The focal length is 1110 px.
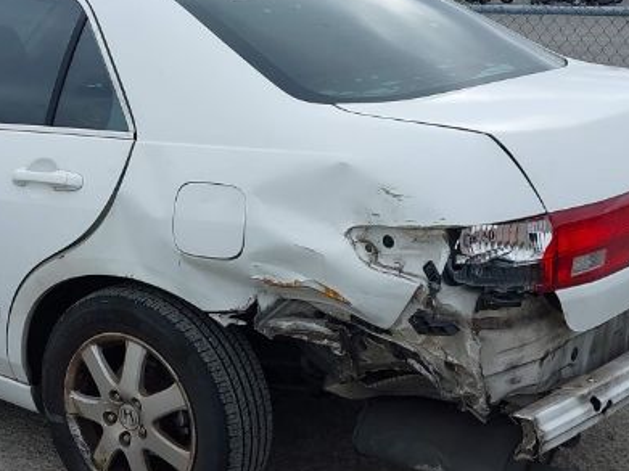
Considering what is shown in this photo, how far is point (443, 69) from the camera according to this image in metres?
3.38

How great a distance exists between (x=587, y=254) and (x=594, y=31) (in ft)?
53.0

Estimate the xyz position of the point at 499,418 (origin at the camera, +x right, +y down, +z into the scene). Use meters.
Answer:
(0.47, 0.47, 2.88)

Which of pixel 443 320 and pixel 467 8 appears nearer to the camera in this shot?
pixel 443 320

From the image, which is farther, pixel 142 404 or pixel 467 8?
pixel 467 8

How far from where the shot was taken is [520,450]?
8.98ft

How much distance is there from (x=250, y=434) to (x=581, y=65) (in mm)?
1836

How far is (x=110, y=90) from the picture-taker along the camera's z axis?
3144 millimetres

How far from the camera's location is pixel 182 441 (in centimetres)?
309

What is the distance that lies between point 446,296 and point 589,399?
1.71 ft

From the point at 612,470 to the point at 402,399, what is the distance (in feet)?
3.62

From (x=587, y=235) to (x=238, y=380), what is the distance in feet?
3.14

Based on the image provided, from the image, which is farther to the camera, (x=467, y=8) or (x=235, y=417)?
(x=467, y=8)

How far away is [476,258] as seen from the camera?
8.52 ft

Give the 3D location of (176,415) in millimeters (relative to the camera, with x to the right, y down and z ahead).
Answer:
(-386, 503, 3069)

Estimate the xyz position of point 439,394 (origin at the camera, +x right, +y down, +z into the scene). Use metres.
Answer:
(0.31, 0.39, 2.77)

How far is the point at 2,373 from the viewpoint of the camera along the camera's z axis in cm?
347

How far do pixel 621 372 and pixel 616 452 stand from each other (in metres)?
0.99

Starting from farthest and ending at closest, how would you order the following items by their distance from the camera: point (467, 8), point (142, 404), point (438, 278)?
point (467, 8)
point (142, 404)
point (438, 278)

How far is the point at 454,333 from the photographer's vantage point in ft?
8.60

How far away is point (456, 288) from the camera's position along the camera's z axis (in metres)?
2.59

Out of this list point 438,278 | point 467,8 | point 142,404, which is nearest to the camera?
point 438,278

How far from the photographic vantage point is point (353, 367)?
2894 millimetres
